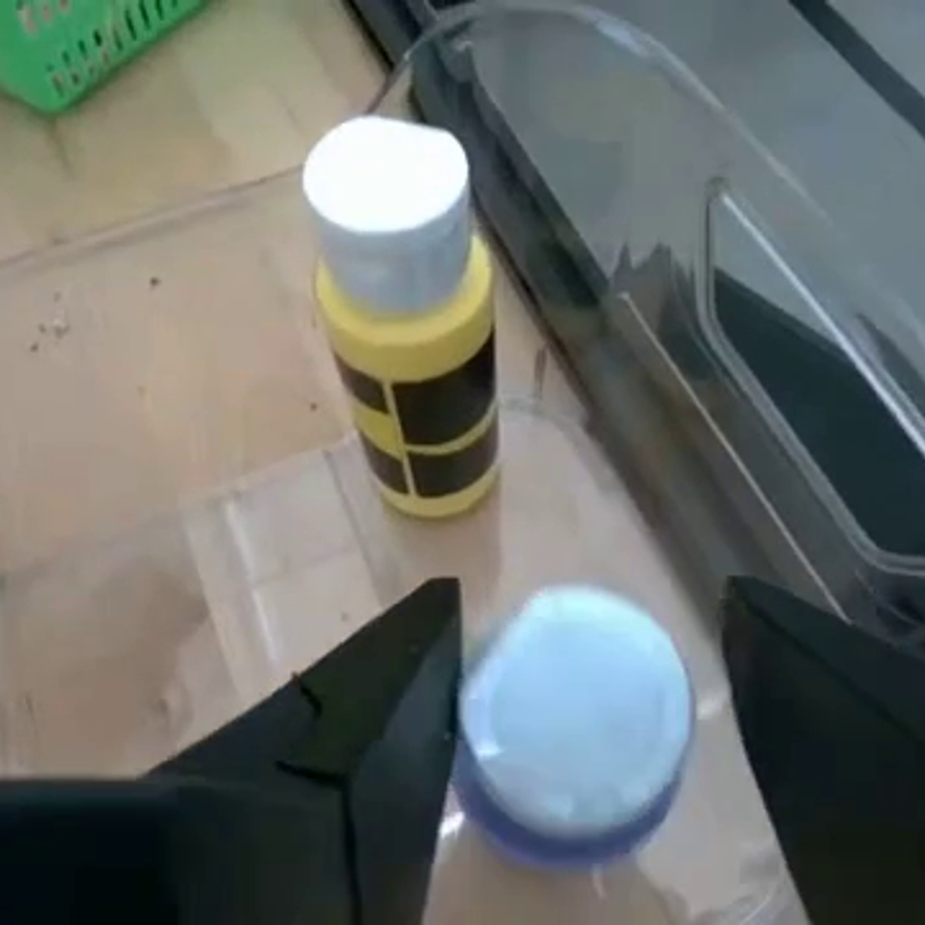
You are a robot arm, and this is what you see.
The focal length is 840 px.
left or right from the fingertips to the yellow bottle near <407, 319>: Left
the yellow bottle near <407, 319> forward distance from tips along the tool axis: 2.0 in
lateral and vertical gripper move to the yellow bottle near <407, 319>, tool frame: 1.1 in to the left and 1.1 in up
